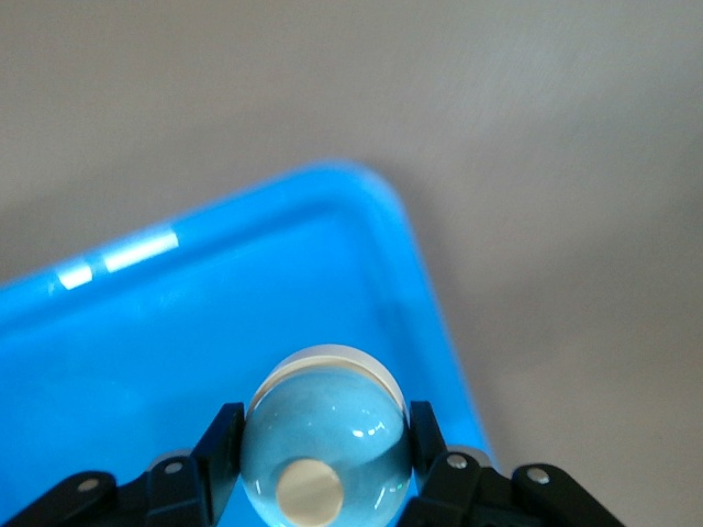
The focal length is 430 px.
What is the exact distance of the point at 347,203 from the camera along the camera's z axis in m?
0.196

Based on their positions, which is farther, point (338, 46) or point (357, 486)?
point (338, 46)

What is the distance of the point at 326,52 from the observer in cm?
21.5

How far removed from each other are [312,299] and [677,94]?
0.212 metres

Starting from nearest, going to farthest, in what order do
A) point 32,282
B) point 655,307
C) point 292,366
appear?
point 292,366 < point 32,282 < point 655,307

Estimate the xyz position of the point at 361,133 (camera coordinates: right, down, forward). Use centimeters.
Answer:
(0.4, -6.8, 22.0)

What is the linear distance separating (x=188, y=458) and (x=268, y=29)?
19.9 cm

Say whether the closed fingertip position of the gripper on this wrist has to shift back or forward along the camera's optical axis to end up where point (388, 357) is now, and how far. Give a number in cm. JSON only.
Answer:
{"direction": "forward", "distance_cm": 6.8}

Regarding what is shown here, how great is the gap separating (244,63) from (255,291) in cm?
11.9

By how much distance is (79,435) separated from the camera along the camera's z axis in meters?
0.244

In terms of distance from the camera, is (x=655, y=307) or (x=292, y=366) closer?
(x=292, y=366)

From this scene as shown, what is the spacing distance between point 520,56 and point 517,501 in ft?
0.658

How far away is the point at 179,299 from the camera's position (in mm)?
231

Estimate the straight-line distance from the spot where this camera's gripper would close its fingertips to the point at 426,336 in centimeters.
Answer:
6.3

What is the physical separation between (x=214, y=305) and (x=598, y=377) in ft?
0.702

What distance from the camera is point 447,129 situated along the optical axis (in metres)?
0.218

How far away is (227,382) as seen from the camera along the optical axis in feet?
0.777

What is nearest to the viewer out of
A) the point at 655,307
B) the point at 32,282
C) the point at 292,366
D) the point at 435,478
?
the point at 435,478

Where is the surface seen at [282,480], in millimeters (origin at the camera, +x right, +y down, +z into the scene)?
(-20, 61, 119)

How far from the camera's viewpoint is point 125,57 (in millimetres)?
218

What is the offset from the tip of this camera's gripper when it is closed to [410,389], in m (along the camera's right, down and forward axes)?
(0.041, 0.008, 0.068)

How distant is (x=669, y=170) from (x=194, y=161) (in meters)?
0.247

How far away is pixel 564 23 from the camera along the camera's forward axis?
209 mm

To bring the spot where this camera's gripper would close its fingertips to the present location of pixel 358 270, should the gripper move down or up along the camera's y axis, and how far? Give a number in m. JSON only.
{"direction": "up", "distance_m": 0.057}

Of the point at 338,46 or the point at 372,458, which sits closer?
the point at 372,458

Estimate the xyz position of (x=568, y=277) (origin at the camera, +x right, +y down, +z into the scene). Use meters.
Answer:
(0.114, 0.006, 0.226)

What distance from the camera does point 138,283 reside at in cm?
22.6
